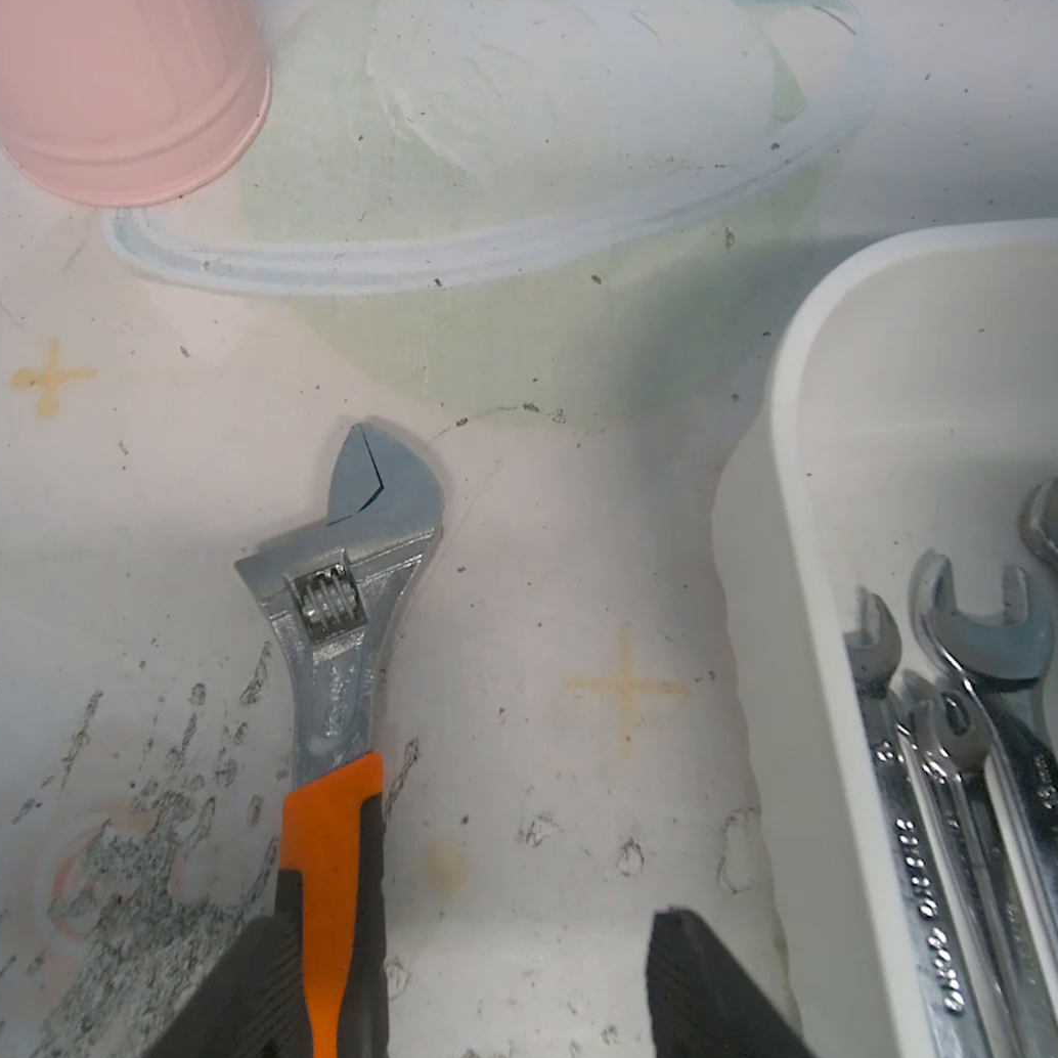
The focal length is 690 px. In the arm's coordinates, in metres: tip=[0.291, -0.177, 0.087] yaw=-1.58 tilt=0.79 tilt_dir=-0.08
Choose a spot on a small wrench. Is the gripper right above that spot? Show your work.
Small wrench: at (995, 657)
Spot straight below the gripper: (449, 855)
Error right in the picture ≈ 0.149 m
Error up in the picture ≈ 0.045 m
Picture right, in the arm's axes = (cos(yaw), sin(yaw)) = (cos(-1.58), sin(-1.58)) = (-0.009, -1.000)
Picture up, in the arm's axes = (-sin(yaw), cos(yaw)) = (1.000, -0.009)
Move = error right × picture right + error up × picture up = 0.149 × (-0.009, -1.000) + 0.045 × (1.000, -0.009) = (0.044, -0.149) m
Target = tip + move = (0.291, -0.177) + (0.044, -0.149) = (0.335, -0.326) m
Length of the move = √(0.044² + (-0.149)²) = 0.155 m
Lined up (within 0.02 m)? 0.155 ≥ 0.02, so no
